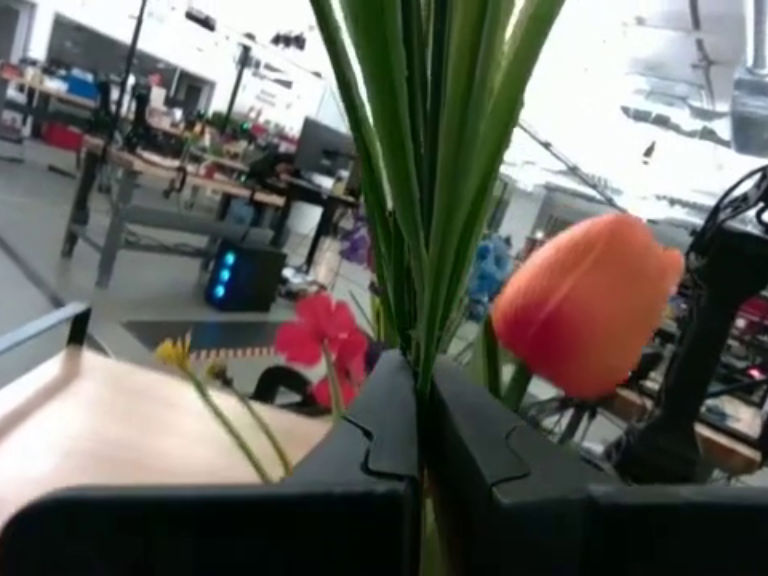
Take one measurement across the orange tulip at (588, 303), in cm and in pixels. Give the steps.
Real size ≈ 4.2 cm
Edge pixels: (531, 370), (650, 233)
Apparent size = sqrt((650 - 531)^2 + (370 - 233)^2) = 181 px
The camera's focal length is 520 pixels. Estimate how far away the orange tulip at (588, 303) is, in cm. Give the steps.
Distance from the camera = focal length * real size / apparent size = 520 * 4.2 / 181 = 12.1 cm
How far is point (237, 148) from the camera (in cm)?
391.1
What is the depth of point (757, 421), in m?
1.77
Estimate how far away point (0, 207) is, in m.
4.02
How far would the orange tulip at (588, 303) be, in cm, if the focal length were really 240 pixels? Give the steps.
Distance from the camera = focal length * real size / apparent size = 240 * 4.2 / 181 = 5.6 cm
